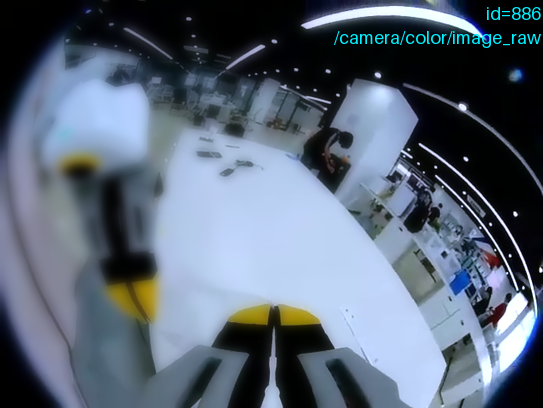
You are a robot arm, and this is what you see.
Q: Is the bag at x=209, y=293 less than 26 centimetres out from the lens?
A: no
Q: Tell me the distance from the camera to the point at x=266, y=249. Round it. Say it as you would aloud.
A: sixty-three centimetres
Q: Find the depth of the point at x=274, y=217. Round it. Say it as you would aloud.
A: eighty centimetres
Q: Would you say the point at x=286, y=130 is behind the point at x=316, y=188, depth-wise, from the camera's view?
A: yes
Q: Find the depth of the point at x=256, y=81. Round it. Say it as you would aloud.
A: five hundred eight centimetres
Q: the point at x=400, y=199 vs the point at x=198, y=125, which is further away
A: the point at x=198, y=125
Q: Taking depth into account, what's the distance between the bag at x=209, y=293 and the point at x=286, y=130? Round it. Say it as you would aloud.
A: seven hundred twelve centimetres
